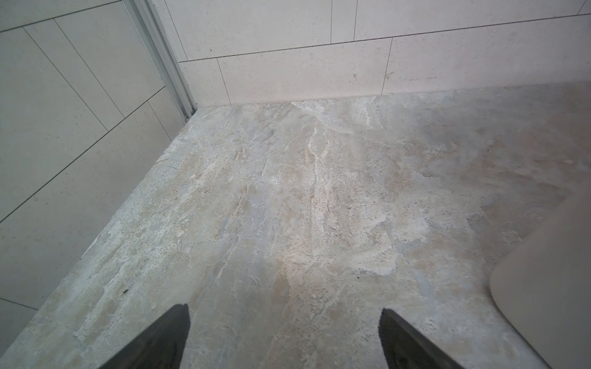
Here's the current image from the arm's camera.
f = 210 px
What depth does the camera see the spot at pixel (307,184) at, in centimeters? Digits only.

24.2

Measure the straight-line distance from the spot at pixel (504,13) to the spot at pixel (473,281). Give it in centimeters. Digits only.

37.8

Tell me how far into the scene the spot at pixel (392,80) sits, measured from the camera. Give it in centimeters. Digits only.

36.7

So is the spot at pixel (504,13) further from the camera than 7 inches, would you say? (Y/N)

Y.

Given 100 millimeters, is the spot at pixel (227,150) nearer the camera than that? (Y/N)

N.

